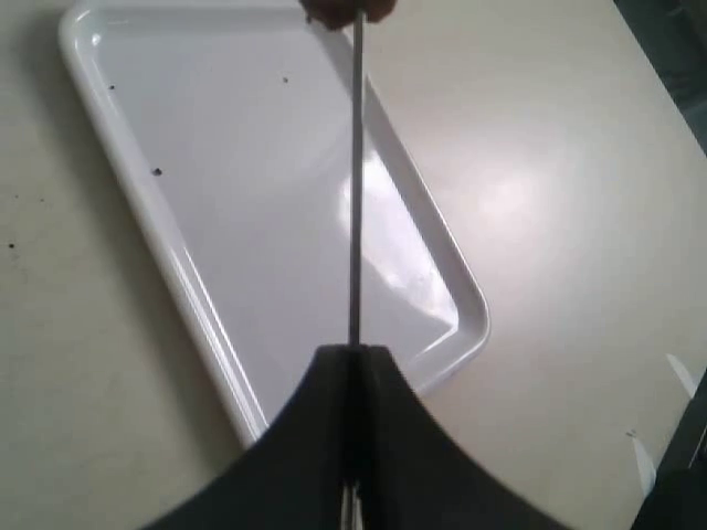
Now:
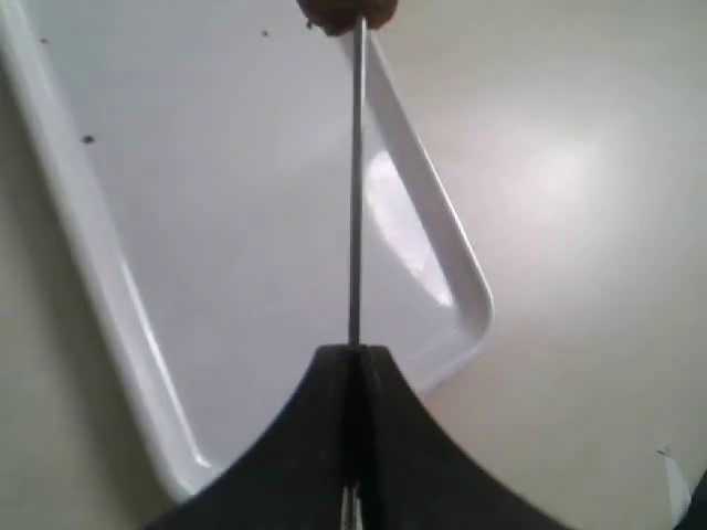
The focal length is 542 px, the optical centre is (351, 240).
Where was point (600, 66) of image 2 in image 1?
[553, 106]
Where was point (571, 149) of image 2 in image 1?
[536, 177]
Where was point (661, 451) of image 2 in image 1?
[629, 433]
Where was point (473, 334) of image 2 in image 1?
[471, 336]
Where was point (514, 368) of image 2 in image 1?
[505, 363]
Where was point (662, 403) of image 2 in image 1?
[624, 392]
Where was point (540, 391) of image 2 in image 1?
[527, 382]
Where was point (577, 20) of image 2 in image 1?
[532, 67]
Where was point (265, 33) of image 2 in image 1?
[286, 80]
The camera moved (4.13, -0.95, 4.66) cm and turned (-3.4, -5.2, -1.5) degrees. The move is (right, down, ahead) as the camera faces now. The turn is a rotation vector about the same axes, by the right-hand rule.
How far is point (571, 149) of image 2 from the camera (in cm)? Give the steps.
Match in image 1: (536, 177)
Lens distortion: small
Corrected for the turn = (536, 177) rotated by (3.4, 5.2, 1.5) degrees = (597, 147)
Parallax in x = 597 − 571 = 26 px
Pixels from centre = 597 − 351 = 246 px
Depth = (focal length × move right − pixels from centre × move ahead) / parallax = (542 × 4.13 − 246 × 4.66) / 26 = (2238.46 − 1146.36) / 26 = 1092.1 / 26 = 42.0 cm
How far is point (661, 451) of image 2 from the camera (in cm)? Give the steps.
Match in image 1: (629, 433)
Lens distortion: small
Corrected for the turn = (629, 433) rotated by (3.4, 5.2, 1.5) degrees = (683, 414)
Parallax in y = 414 − 451 = -37 px
Pixels from centre = 414 − 240 = 174 px
Depth = (focal length × move down − pixels from centre × move ahead) / parallax = (542 × (-0.95) − 174 × 4.66) / (-37) = (-514.9 − 810.84) / (-37) = -1325.74 / (-37) = 35.8 cm
